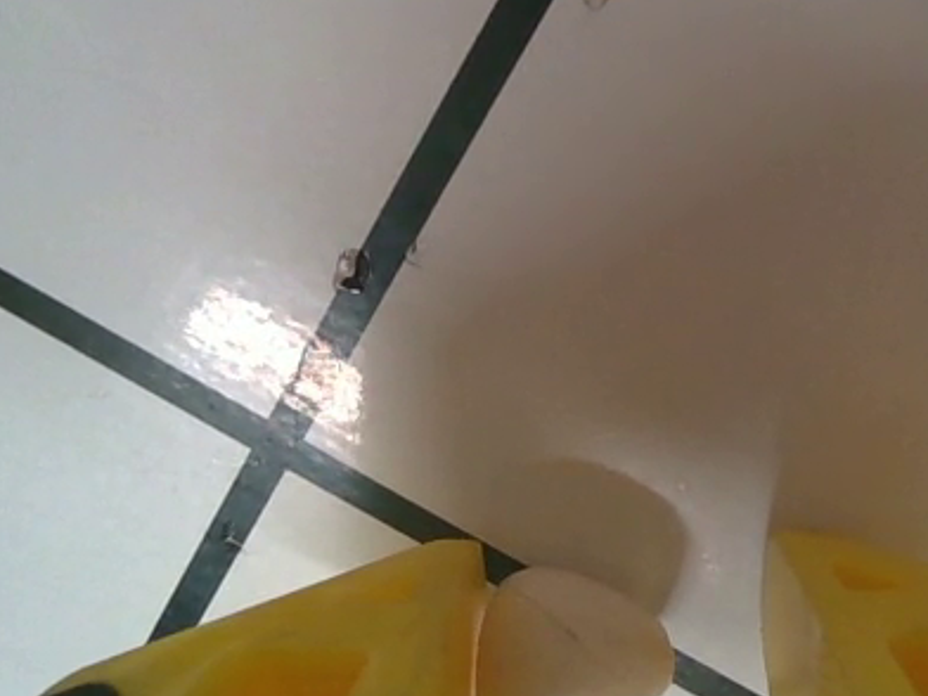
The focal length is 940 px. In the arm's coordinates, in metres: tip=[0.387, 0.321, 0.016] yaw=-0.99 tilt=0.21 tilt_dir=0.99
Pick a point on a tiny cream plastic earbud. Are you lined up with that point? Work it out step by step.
Tiny cream plastic earbud: pixel (566, 668)
Going straight down, the gripper lands at: (621, 584)
Gap right in the picture ≈ -0.004 m
Gap up in the picture ≈ -0.003 m
Picture right, in the arm's axes = (cos(yaw), sin(yaw)) = (cos(-0.99), sin(-0.99)) = (0.549, -0.836)
Picture up, in the arm's axes = (-sin(yaw), cos(yaw)) = (0.836, 0.549)
Move = gap right × picture right + gap up × picture up = -0.004 × (0.549, -0.836) + (-0.003) × (0.836, 0.549) = (-0.005, 0.002) m
Target = tip + move = (0.387, 0.321) + (-0.005, 0.002) = (0.382, 0.323) m
Distance to move = √((-0.005)² + 0.002²) = 0.005 m
Lined up (within 0.02 m)? 0.005 < 0.02, so yes
